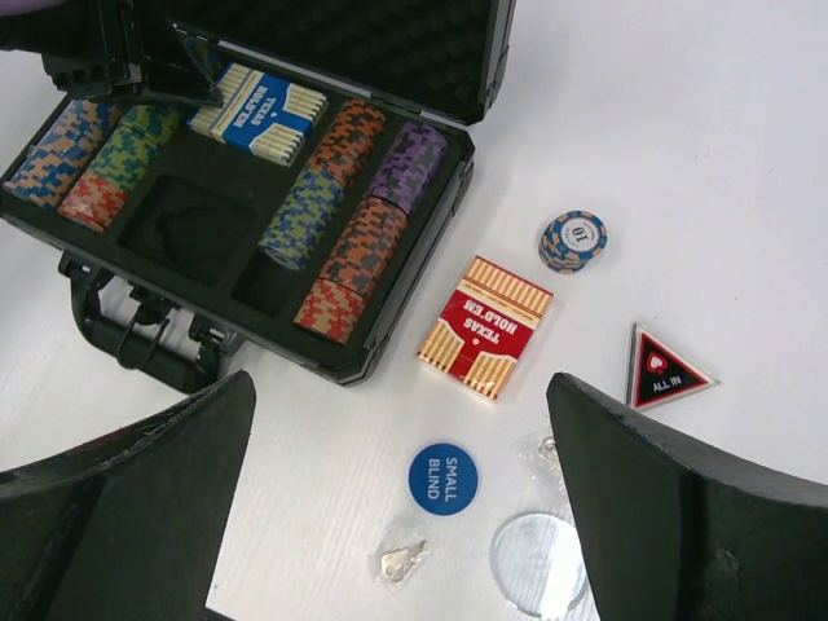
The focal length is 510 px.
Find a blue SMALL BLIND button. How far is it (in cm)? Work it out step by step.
Pixel: (441, 476)
Edges: (443, 443), (443, 515)
Size in the image = 515 - 443 = 72 px
True size ≈ 4.9 cm
Distance from the camera = focal length · true size / size in the image = 510 · 4.9 / 72 = 34.7 cm
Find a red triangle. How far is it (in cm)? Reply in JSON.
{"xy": [664, 369], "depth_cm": 36.2}
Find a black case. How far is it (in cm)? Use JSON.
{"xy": [349, 360], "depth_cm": 33.3}
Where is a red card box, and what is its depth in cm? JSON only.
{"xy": [487, 326], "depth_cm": 36.6}
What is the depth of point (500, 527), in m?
0.344
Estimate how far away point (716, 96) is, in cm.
43.4
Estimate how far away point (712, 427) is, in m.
0.352
